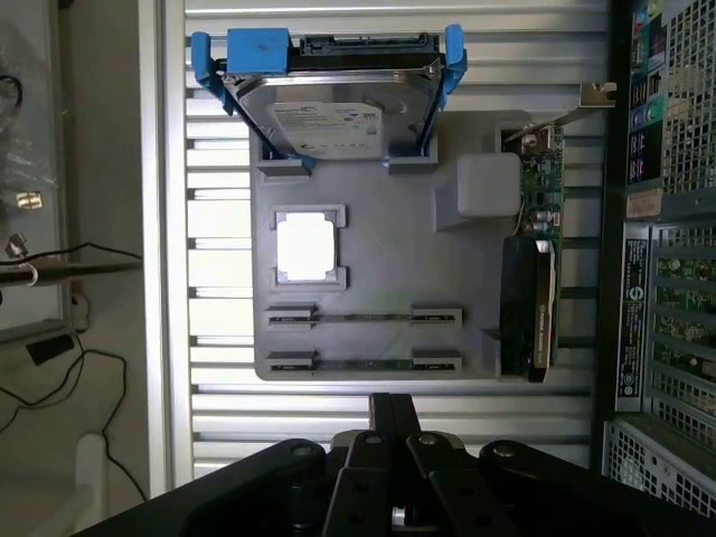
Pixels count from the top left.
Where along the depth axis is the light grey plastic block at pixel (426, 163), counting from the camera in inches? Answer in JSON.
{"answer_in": 11.9}
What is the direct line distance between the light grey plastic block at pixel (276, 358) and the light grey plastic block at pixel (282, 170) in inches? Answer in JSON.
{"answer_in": 5.5}
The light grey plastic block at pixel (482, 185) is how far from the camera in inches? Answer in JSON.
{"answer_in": 7.9}
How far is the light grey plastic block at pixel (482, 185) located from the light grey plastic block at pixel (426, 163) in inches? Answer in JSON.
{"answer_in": 4.3}
